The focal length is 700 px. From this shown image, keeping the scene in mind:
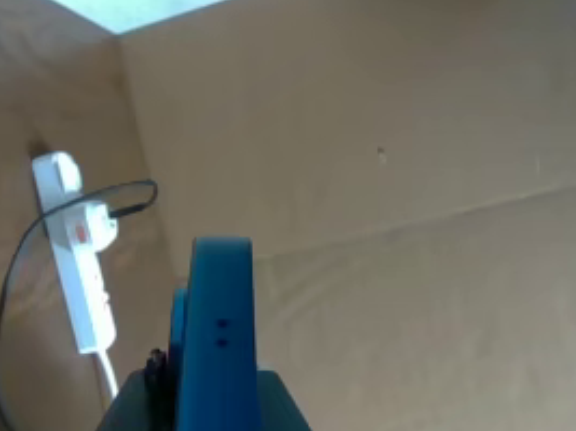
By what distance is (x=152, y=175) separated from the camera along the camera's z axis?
3.593 ft

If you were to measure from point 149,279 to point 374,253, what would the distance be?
334mm

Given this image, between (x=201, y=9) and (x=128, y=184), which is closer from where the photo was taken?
(x=128, y=184)

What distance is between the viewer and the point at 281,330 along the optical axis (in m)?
1.084

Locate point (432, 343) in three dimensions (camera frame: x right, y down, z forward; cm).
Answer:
(20.6, 18.5, 106.7)

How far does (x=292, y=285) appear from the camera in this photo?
3.546 ft

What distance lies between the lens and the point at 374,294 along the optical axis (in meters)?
1.071

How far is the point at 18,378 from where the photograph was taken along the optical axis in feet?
1.872

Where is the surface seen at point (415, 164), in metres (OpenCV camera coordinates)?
(0.182, -0.076, 1.050)

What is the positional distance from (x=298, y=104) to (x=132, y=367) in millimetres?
464

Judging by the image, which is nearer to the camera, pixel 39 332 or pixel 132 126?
pixel 39 332

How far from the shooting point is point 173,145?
1087 millimetres

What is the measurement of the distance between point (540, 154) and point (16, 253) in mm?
738

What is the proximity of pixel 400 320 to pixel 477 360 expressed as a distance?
0.122 m

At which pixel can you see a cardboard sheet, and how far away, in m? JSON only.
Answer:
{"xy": [488, 182], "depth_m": 1.041}

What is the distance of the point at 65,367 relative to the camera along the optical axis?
664mm

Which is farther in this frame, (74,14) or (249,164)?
(249,164)

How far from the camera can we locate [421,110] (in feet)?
3.416
